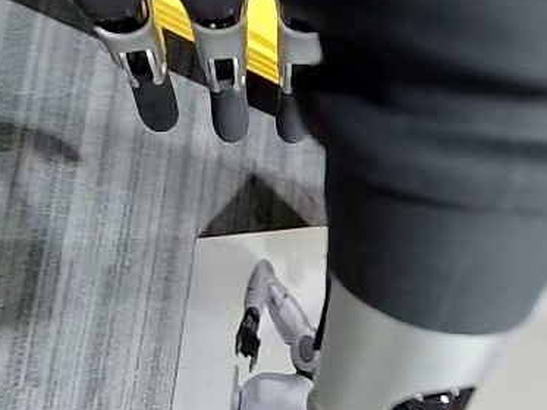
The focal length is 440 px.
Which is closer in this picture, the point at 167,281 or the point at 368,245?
the point at 368,245

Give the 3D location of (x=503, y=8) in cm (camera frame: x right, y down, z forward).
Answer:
(2.5, -2.1, 4.8)

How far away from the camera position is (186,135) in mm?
704

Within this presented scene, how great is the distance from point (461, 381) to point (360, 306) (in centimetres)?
2.7

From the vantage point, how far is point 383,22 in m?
0.053

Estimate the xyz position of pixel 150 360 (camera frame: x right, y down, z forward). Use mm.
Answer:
(-176, 224, 620)

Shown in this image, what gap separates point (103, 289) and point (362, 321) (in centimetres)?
58.7

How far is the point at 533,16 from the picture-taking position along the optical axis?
1.89 inches

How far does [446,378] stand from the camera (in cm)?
8.0

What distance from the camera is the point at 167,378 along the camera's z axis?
2.066 feet

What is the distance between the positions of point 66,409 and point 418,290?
2.017 feet

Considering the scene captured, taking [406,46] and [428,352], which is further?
[428,352]

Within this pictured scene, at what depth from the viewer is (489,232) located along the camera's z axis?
61 mm

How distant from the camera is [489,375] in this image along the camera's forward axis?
287mm

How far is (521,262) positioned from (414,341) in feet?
0.074

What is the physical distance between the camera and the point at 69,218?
59.1 cm

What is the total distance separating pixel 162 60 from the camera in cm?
14.4

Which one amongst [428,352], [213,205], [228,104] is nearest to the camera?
[428,352]

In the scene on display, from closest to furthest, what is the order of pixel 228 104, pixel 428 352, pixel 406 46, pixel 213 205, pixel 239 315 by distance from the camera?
pixel 406 46, pixel 428 352, pixel 228 104, pixel 239 315, pixel 213 205

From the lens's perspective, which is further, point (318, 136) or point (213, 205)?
point (213, 205)

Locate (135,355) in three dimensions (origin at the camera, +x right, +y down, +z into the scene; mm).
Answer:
(-193, 212, 610)

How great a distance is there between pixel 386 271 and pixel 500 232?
1.9cm
